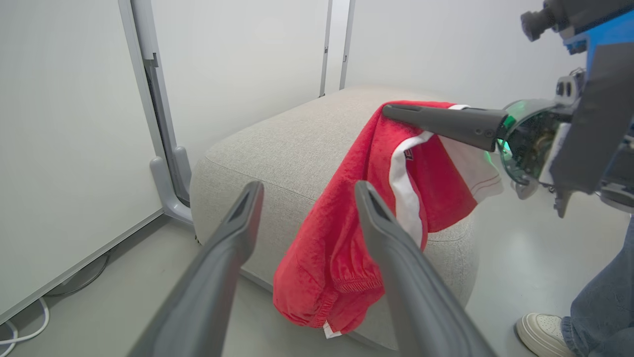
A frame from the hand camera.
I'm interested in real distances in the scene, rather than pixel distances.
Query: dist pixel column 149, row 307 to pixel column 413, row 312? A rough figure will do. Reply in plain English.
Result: It comes to 70 centimeters.
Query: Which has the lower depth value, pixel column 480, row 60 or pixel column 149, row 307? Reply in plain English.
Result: The nearer one is pixel column 149, row 307.
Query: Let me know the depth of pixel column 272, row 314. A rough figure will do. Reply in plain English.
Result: 55 centimeters from the camera.
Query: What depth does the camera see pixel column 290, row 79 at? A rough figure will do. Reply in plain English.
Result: Looks like 120 centimeters.
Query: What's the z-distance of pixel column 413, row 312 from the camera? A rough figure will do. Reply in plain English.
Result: Roughly 5 centimeters from the viewpoint.
